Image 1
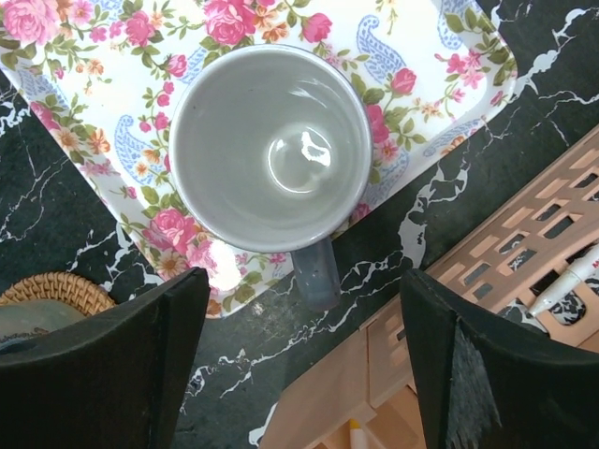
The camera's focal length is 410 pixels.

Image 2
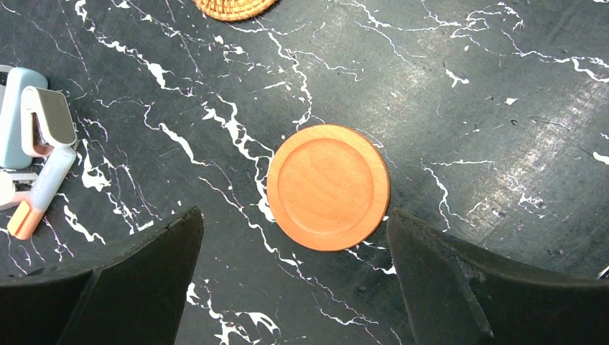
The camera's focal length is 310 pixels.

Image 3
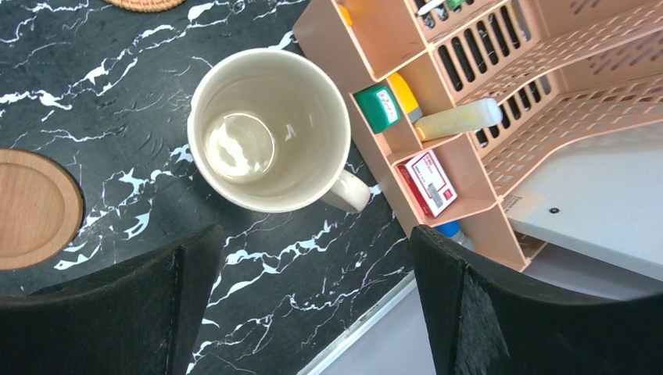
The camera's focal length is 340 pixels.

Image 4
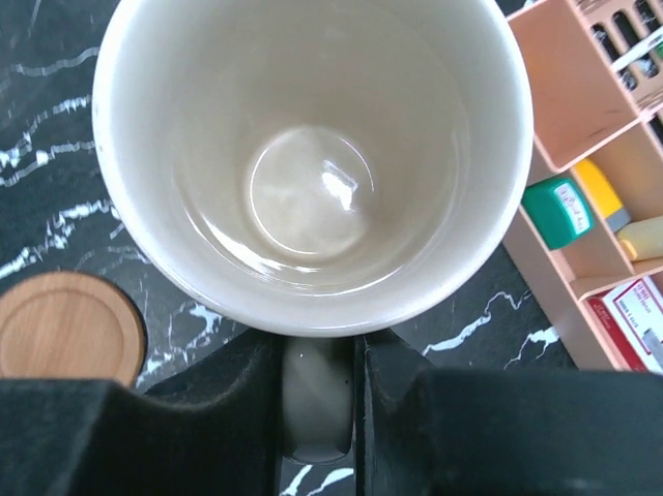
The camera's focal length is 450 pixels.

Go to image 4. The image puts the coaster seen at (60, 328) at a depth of 10.5 inches.
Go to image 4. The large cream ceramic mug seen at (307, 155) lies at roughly 5.7 inches from the camera.
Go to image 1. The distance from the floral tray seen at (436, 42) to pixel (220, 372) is 8.7 inches.
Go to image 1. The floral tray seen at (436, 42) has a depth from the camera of 8.1 inches.
